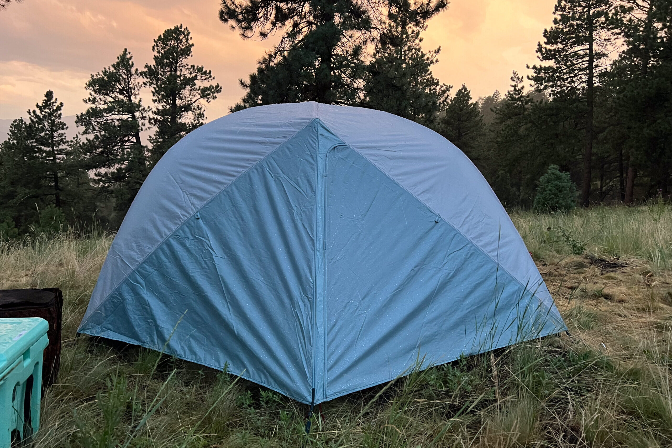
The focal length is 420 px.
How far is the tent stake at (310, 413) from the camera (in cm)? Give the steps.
Opposite edges: (314, 388), (307, 433)
Physical size ≈ 20.7 cm
Size in the image = √((314 − 307)² + (433 − 388)²) = 46 px
Depth = focal length × physical size / size in the image = 420 × 20.7 / 46 = 189.0 cm
